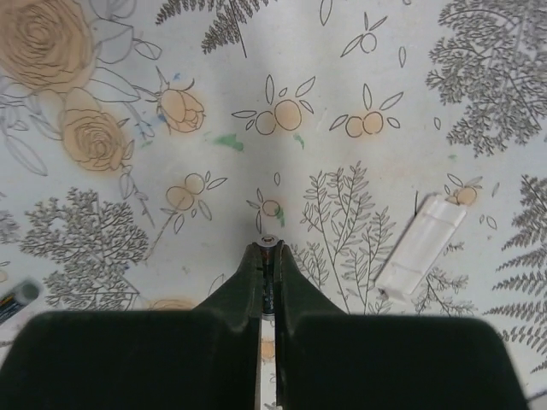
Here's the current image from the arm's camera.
In this image, the depth of the small white battery cover is roughly 16.2 cm.
The true length of the small white battery cover, not its pixel size, is 5.8 cm.
